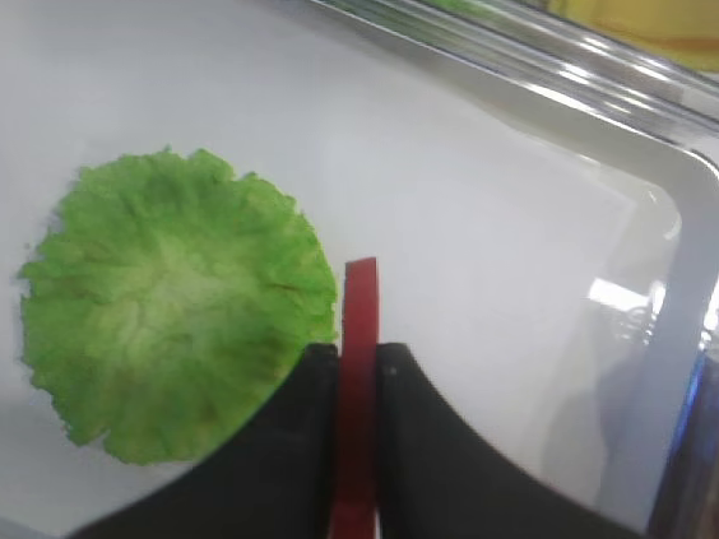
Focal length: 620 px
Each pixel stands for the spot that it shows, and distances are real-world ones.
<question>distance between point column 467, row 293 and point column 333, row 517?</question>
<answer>~17.4 cm</answer>
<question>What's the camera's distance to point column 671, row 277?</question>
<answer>Roughly 28.3 cm from the viewpoint.</answer>
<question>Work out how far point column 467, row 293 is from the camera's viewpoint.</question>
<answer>Point column 467, row 293 sits about 27.2 cm away.</answer>
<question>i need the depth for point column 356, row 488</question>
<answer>Estimated at 11.0 cm.</answer>
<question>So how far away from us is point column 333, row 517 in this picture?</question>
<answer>It's about 10.9 cm away.</answer>
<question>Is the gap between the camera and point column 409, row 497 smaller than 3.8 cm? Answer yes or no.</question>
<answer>No</answer>
